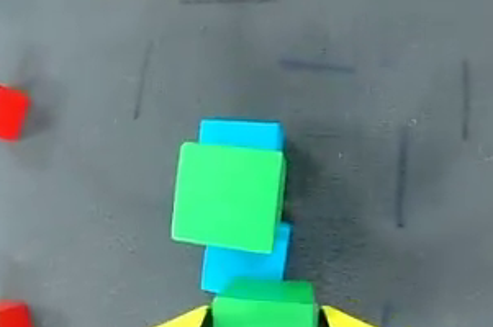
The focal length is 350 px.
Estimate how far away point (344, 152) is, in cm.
15.1
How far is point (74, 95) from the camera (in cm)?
16.6
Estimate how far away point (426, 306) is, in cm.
14.3
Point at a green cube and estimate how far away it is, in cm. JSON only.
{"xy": [228, 185], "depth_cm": 9.6}
